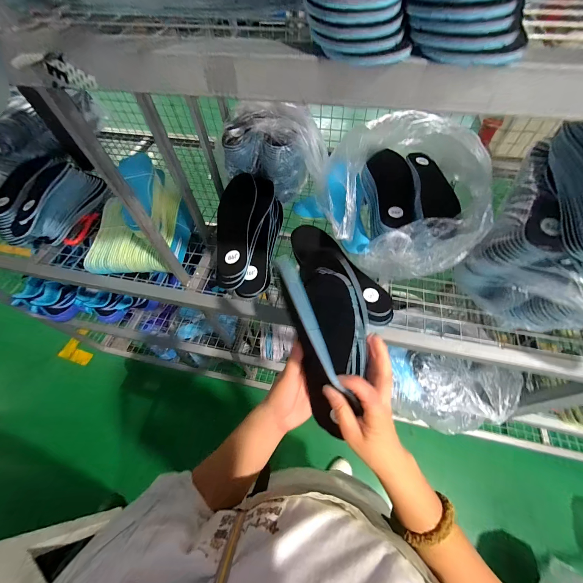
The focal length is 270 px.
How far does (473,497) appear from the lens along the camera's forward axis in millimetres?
1086

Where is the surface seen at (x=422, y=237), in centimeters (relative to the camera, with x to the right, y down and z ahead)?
(23.3, -9.6, 47.1)

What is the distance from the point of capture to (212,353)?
84.4 centimetres

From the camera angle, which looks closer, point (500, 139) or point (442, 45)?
point (442, 45)

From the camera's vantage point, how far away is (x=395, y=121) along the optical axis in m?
0.427

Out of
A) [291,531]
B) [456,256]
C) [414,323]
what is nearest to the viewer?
[291,531]

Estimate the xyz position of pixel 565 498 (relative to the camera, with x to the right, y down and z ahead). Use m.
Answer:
(1.059, 0.798, 1.022)

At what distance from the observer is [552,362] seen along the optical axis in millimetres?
426

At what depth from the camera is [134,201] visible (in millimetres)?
361

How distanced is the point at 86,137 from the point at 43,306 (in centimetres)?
82.6

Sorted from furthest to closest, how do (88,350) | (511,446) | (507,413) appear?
(88,350) → (511,446) → (507,413)

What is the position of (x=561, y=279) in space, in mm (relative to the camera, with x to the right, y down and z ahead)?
(340, -15, 333)

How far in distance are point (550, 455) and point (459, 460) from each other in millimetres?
342

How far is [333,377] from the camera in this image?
0.879ft

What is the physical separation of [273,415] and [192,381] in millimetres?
1081

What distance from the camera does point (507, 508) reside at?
3.430 ft

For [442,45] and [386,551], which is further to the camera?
[386,551]

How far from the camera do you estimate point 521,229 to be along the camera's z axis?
1.173 feet

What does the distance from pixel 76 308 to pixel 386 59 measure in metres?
1.042

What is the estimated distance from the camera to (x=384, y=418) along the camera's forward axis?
276mm

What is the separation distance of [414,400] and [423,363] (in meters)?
0.100

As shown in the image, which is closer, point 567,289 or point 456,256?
point 567,289

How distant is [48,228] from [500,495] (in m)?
1.728
